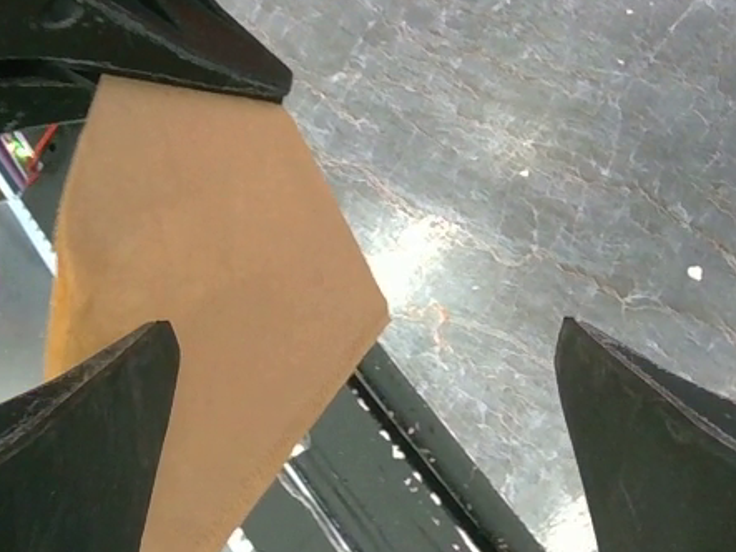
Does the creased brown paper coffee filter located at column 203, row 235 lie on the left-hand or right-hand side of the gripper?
Left.

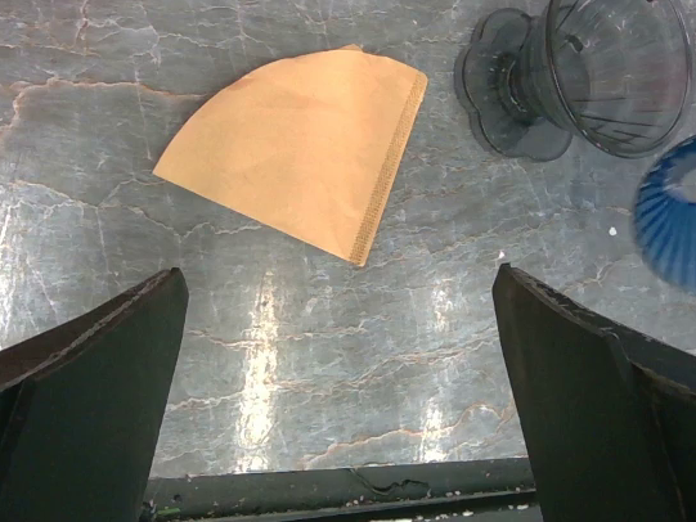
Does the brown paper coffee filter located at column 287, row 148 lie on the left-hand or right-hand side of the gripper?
Left.

